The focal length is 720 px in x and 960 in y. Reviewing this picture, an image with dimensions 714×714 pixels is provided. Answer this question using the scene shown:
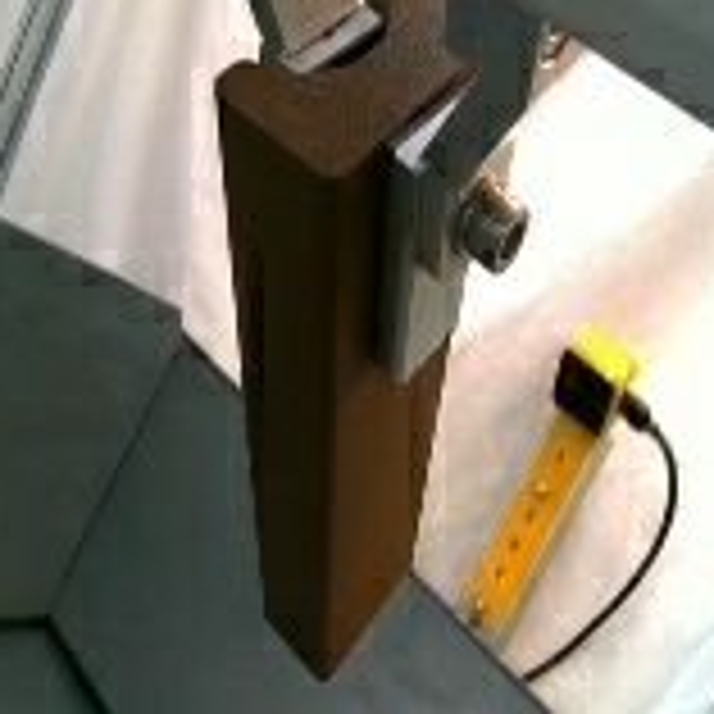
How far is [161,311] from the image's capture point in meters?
0.608

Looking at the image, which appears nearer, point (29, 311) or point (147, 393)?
point (29, 311)

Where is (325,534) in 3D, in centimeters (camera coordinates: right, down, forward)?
(-0.9, 3.7, 19.4)

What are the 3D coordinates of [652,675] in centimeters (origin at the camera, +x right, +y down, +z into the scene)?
(21.3, 17.3, 50.9)

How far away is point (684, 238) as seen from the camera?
1.855 ft

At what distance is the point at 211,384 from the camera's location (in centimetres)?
59.5

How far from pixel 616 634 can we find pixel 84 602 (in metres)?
0.384

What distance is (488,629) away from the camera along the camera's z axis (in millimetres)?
526

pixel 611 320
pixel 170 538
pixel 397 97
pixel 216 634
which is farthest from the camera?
pixel 611 320

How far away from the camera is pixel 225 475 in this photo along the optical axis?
539mm

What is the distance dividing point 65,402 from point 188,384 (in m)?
0.114

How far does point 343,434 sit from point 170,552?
0.360 meters

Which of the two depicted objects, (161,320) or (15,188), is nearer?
(161,320)

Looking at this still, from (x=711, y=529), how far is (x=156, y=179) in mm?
600

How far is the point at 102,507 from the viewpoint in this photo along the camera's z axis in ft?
1.691

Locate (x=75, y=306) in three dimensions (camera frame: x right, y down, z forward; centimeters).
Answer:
(-21.0, -2.8, 52.4)

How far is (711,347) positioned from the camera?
54.0 centimetres

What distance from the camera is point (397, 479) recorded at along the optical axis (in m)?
0.207

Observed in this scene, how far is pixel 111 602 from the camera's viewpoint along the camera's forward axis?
1.542ft

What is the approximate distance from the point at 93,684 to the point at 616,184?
0.487 meters

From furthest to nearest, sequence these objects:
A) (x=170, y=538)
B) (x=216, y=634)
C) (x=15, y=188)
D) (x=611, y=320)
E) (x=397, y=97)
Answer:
(x=15, y=188), (x=611, y=320), (x=170, y=538), (x=216, y=634), (x=397, y=97)

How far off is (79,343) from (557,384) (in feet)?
1.145
